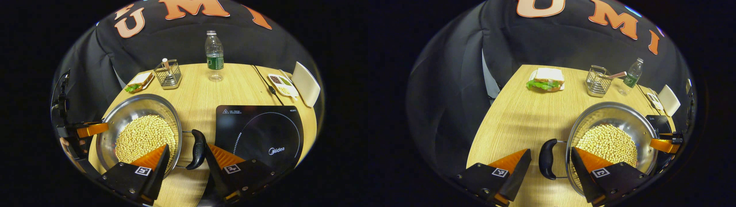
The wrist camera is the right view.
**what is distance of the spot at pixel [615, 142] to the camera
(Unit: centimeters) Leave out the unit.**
18.4

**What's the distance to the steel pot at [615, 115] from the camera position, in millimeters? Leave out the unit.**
212

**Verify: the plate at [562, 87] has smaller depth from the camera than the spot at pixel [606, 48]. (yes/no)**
yes

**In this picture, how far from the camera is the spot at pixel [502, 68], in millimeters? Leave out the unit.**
546

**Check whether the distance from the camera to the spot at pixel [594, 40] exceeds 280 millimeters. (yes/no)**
yes

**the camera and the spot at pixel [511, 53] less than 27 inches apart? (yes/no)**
yes

